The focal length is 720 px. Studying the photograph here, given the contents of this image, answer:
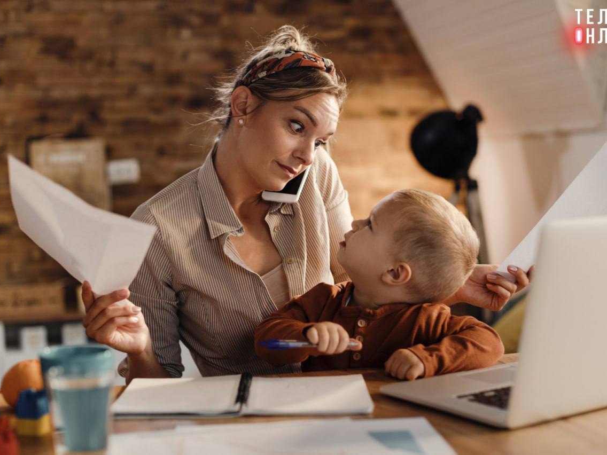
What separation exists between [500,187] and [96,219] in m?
3.38

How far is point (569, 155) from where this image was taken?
3.32 meters

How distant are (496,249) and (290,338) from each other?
307 cm

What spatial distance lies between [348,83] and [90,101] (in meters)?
1.42

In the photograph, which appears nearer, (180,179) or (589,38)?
(180,179)

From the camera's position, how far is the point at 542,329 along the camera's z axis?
816mm

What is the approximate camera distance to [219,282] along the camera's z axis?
4.80 feet

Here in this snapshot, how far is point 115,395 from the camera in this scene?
1.06 m

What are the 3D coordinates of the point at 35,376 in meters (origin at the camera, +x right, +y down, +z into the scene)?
(-0.37, 0.21, 0.99)

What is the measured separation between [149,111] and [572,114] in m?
2.19

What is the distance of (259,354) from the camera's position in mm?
1289

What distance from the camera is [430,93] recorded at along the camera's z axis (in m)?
4.25

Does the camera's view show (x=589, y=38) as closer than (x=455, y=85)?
Yes

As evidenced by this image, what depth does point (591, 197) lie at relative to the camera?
121 centimetres

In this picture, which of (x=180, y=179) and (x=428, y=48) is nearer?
(x=180, y=179)

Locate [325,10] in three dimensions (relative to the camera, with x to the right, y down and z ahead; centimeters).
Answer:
(13, -124, 409)

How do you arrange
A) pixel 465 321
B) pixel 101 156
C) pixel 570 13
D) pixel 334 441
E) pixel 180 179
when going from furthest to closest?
1. pixel 101 156
2. pixel 570 13
3. pixel 180 179
4. pixel 465 321
5. pixel 334 441

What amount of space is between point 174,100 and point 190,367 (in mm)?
1568

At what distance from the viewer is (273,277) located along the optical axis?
60.3 inches

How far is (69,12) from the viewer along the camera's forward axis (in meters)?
3.85

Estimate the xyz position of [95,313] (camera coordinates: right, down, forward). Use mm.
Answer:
(-317, 131, 1099)

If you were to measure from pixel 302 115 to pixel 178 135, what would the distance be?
8.50 feet

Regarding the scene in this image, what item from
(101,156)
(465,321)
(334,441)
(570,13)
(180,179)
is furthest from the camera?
(101,156)
